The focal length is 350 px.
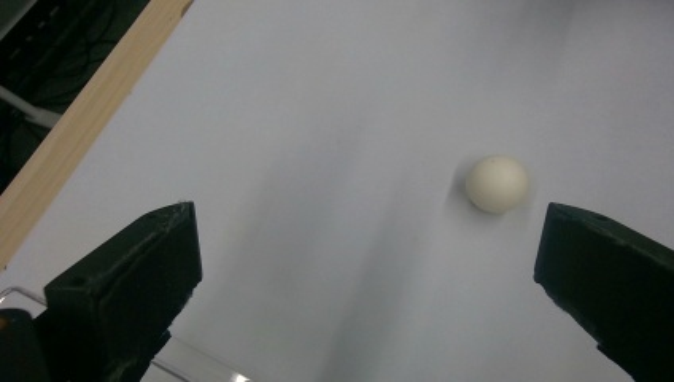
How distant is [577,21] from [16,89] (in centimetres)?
208.1

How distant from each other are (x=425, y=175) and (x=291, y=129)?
0.129m

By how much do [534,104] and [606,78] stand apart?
6.0 cm

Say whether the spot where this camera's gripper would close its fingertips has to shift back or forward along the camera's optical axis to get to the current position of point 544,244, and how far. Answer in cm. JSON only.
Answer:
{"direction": "back", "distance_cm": 3.4}

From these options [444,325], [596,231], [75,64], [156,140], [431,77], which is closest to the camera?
[596,231]

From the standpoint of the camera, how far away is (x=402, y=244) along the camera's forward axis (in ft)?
0.843

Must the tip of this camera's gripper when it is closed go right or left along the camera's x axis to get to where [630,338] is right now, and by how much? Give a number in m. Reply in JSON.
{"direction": "right", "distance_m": 0.044}

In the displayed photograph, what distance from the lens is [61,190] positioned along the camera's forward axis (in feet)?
1.136

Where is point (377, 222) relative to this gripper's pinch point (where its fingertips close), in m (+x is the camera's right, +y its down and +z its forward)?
(0.022, 0.016, 0.154)

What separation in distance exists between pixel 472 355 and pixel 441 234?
0.082 metres

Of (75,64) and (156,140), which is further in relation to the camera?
(75,64)

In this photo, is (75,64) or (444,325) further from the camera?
(75,64)

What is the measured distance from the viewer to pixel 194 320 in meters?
0.263

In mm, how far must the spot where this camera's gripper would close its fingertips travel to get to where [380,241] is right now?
152

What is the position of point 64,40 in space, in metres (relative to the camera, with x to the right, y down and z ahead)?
(-1.290, -0.712, 1.619)

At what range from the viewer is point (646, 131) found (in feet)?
0.837

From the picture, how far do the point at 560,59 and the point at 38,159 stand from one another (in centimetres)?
55.6

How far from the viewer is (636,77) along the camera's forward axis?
0.899ft

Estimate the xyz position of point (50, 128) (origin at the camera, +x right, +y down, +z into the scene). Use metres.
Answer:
(-1.160, -0.255, 1.382)

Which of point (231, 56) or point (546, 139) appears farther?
point (231, 56)

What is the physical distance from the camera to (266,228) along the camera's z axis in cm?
28.4

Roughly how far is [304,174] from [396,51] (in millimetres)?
152

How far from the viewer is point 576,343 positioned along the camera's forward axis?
21.4 cm

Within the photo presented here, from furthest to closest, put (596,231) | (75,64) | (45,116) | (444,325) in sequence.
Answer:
(75,64)
(45,116)
(444,325)
(596,231)

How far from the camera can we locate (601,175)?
0.249 meters

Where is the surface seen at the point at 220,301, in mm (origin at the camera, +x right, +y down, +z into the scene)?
(-91, 85, 266)

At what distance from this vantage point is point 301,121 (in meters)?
0.321
